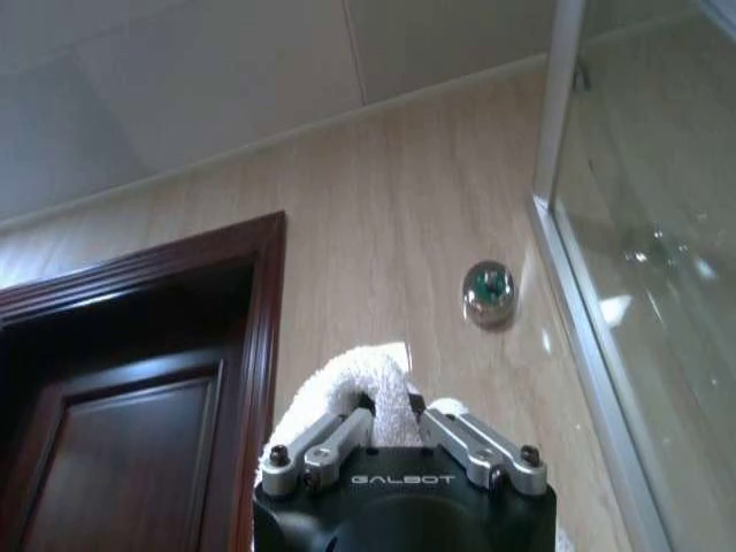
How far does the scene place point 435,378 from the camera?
470 mm

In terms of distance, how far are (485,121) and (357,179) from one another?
222 mm

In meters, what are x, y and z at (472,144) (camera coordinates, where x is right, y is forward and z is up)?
(0.160, 0.596, 0.168)

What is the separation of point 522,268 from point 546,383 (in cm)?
11.5

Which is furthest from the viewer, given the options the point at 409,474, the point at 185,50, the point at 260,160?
the point at 260,160

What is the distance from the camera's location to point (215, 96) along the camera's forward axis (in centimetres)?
65.6

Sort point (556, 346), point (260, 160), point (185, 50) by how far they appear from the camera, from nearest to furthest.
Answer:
1. point (556, 346)
2. point (185, 50)
3. point (260, 160)

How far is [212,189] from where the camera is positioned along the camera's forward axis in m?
0.70

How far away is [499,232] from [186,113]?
56.0 cm

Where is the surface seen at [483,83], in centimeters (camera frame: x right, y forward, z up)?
(19.3, 64.4, 26.1)

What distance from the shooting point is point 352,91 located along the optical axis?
66.9 centimetres

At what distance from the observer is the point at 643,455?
356mm

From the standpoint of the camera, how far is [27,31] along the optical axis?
560mm

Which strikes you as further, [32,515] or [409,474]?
[32,515]

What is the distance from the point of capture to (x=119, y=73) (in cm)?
61.2

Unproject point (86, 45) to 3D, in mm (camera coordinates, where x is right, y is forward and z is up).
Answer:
(-443, 580, 280)

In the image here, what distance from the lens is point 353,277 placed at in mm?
552

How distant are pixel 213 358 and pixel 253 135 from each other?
1.046 feet

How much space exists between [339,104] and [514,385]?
1.548ft

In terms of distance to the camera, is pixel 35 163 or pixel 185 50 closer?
pixel 185 50

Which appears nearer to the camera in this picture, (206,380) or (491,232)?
(491,232)

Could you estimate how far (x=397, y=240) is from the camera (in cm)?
55.7

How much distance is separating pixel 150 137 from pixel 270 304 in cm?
38.3
